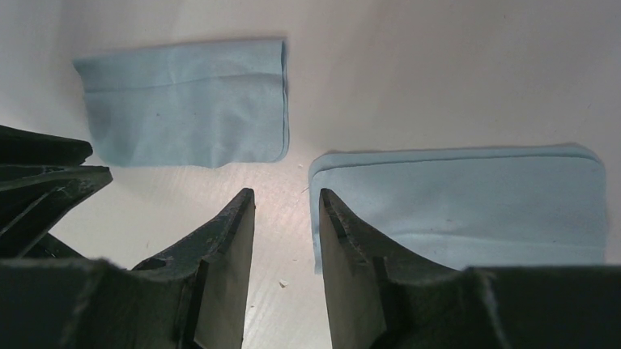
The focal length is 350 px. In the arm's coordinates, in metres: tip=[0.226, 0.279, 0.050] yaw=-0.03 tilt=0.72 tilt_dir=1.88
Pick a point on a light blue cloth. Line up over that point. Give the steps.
Light blue cloth: pixel (185, 101)
Where the gripper would land: (309, 169)
Error right in the image ~ -0.074 m
Error up in the image ~ 0.036 m
Image right, in the arm's axes = (cos(yaw), sin(yaw)) = (cos(-0.03), sin(-0.03)) = (1.000, -0.030)
Image up, in the arm's axes = (-sin(yaw), cos(yaw)) = (0.030, 1.000)
Move = error right * image right + error up * image up = -0.074 * (1.000, -0.030) + 0.036 * (0.030, 1.000) = (-0.073, 0.038) m
Goal = tip + move = (0.226, 0.279) + (-0.073, 0.038) = (0.153, 0.317) m
Distance to move = sqrt((-0.073)**2 + 0.038**2) = 0.082 m
Lined up before the move (within 0.02 m)? 0.082 >= 0.02, so no
